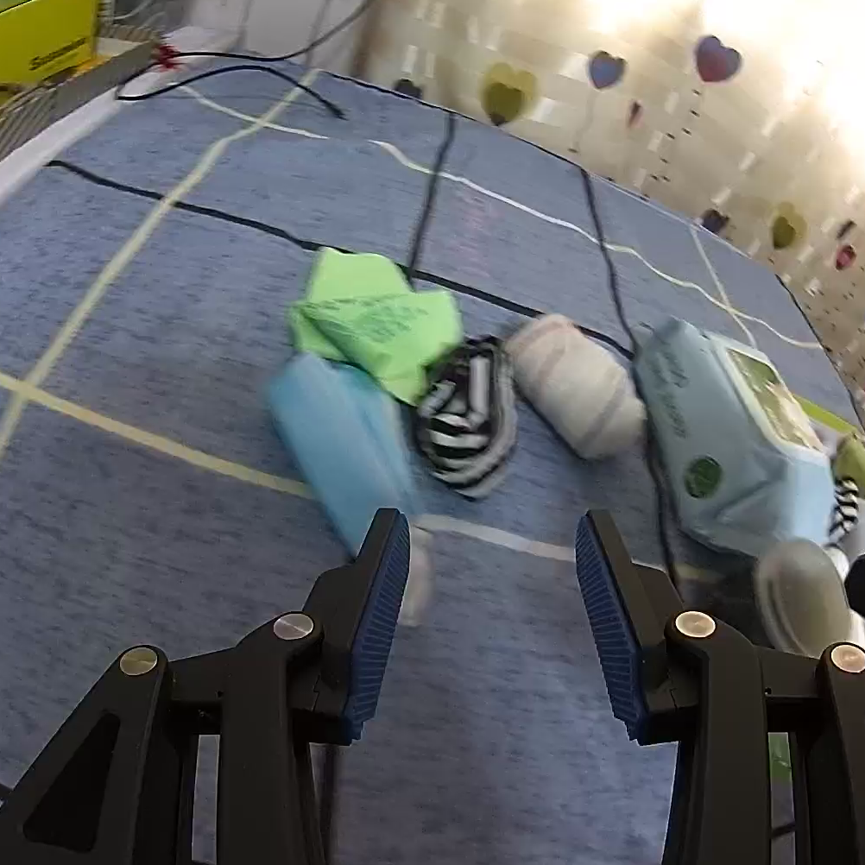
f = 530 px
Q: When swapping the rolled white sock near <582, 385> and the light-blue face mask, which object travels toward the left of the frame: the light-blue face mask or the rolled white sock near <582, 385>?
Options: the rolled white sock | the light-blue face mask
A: the rolled white sock
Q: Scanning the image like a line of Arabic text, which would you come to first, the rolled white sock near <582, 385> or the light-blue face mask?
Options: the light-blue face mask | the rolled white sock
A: the rolled white sock
